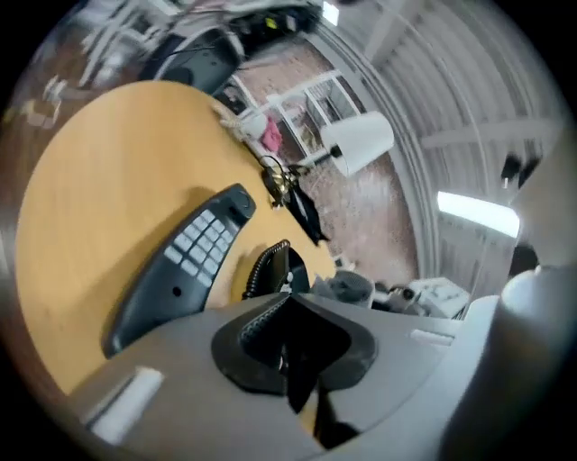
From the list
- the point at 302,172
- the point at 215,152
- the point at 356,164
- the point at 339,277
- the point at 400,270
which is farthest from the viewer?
the point at 400,270

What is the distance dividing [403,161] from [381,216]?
111.0 centimetres

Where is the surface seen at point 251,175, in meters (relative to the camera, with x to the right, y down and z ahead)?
(-0.086, -0.127, 0.307)

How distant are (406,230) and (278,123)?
3.252 metres

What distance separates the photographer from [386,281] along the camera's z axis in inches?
110.65

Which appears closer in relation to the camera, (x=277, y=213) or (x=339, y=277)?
(x=339, y=277)

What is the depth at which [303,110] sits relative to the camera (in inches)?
60.30

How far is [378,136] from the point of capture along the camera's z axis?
0.271 meters

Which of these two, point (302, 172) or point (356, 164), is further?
point (302, 172)

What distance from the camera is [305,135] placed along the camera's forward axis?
152.1 cm

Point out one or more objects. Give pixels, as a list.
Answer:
- coiled cord [254, 272]

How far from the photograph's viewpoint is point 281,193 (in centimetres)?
35.3

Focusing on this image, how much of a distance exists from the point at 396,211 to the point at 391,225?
30.4 cm

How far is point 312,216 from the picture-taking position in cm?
69.4

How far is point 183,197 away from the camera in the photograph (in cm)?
11.8

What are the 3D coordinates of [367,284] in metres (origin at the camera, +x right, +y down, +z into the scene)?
(0.072, 0.050, 0.107)

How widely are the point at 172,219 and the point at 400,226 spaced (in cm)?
328.5

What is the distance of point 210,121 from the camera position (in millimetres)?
230
